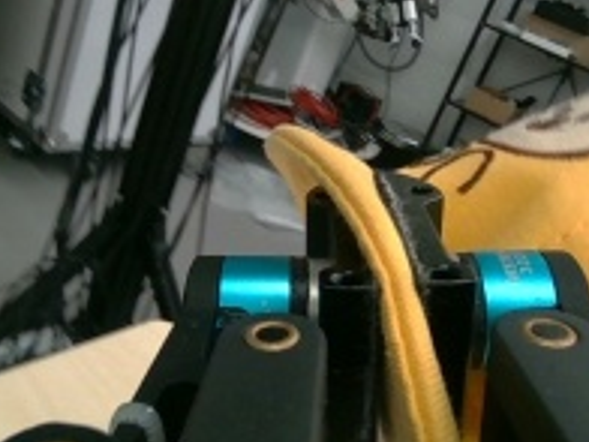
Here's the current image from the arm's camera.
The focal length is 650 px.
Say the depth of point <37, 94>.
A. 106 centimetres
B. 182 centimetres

B.

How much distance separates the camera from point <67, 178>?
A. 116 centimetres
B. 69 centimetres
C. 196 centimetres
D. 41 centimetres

C.

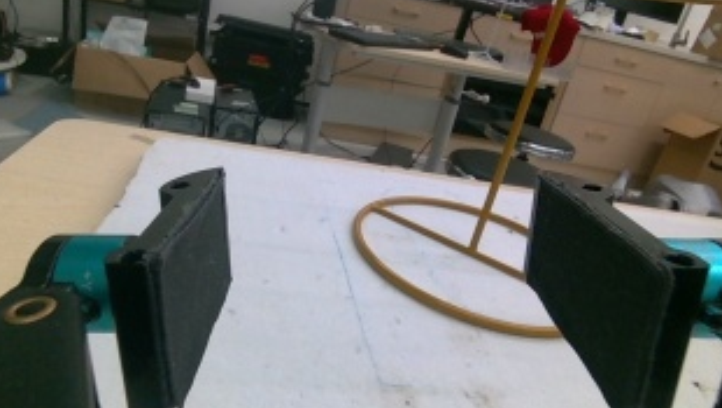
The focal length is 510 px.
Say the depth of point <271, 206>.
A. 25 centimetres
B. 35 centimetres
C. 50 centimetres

B.

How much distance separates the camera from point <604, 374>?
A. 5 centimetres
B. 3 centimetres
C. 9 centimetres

C.

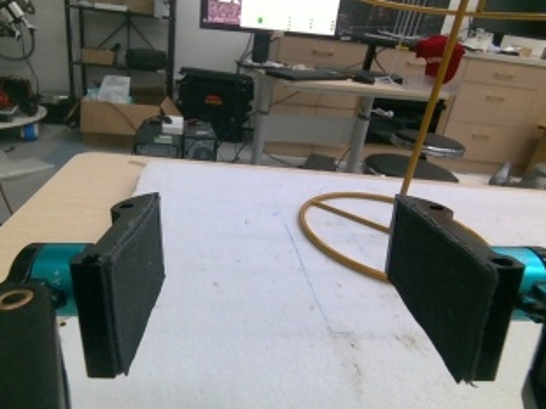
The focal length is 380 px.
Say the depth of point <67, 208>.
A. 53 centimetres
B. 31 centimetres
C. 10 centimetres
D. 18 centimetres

B.

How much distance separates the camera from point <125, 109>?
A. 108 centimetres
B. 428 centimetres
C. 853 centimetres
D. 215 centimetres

D.

